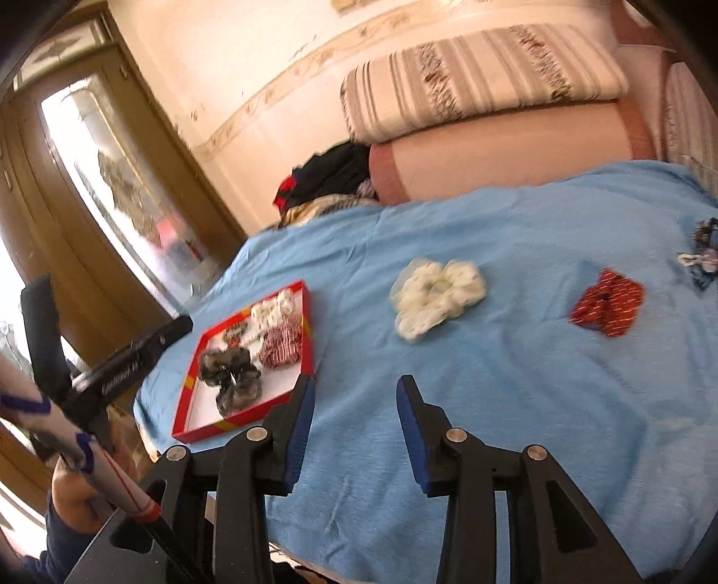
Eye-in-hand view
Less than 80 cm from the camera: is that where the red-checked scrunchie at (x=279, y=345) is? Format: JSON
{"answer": true}

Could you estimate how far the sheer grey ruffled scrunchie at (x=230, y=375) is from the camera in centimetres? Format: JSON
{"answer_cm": 36.4}

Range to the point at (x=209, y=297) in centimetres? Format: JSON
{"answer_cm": 78.7}

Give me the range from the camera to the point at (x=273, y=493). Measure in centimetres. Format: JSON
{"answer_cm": 6.4}

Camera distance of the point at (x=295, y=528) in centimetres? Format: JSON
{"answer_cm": 19.8}

